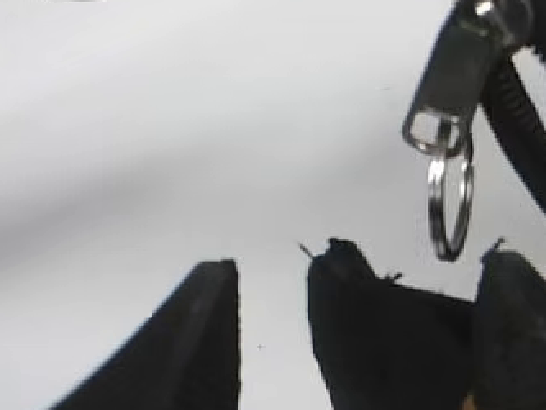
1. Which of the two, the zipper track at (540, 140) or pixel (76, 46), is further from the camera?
pixel (76, 46)
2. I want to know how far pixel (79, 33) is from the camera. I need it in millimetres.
around 473 millimetres
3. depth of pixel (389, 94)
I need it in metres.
around 0.369 metres
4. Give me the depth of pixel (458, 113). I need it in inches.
around 4.5 inches
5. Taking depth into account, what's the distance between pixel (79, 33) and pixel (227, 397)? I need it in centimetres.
around 39.6 centimetres
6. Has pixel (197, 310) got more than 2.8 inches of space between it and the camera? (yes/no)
yes
